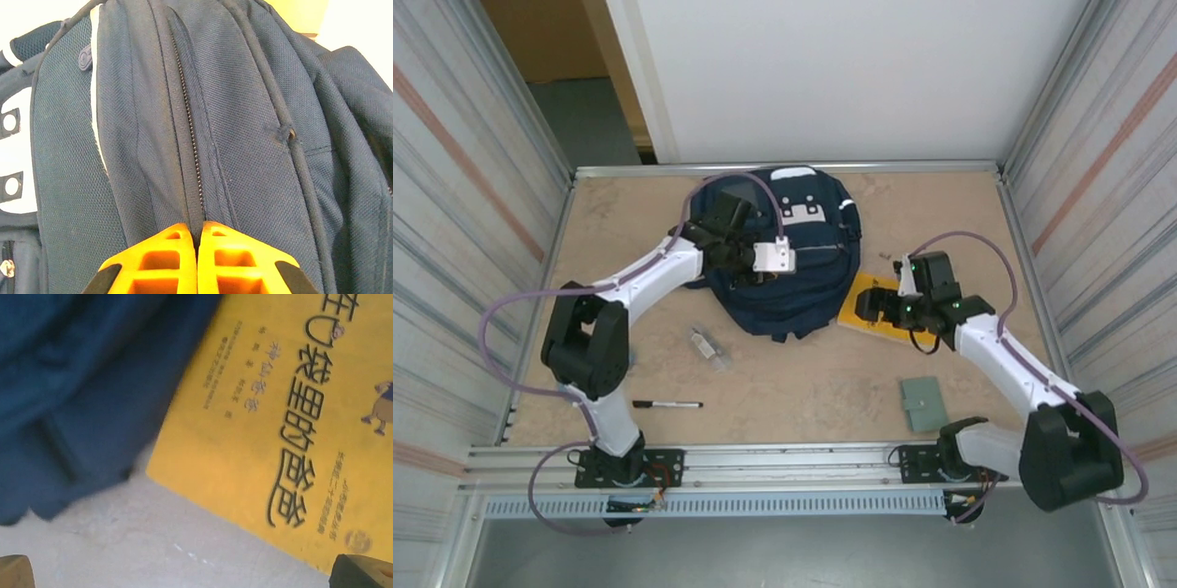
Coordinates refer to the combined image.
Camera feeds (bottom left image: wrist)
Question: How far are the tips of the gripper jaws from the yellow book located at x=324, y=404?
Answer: Roughly 10.2 centimetres.

